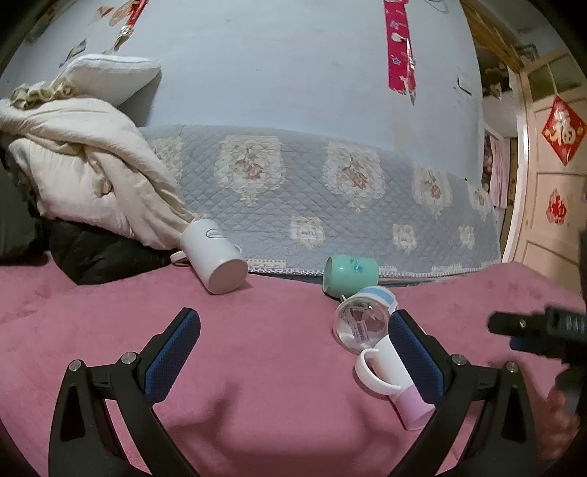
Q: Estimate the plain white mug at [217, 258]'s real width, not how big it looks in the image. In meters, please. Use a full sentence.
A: Edge to edge, the plain white mug at [217, 258] spans 0.075 m.
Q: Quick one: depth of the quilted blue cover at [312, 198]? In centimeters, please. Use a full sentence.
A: The distance from the camera to the quilted blue cover at [312, 198] is 58.8 cm.
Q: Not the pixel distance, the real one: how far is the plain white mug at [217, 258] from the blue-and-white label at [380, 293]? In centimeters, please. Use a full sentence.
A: The distance from the plain white mug at [217, 258] to the blue-and-white label at [380, 293] is 23.9 cm.
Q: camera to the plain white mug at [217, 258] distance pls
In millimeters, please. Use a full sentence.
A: Seen from the camera, the plain white mug at [217, 258] lies at a depth of 316 mm.
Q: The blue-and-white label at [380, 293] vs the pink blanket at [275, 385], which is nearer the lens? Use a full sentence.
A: Of the pink blanket at [275, 385] and the blue-and-white label at [380, 293], the one nearer the lens is the pink blanket.
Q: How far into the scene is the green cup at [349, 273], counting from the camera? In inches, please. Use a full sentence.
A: The green cup at [349, 273] appears at a camera distance of 15.4 in.
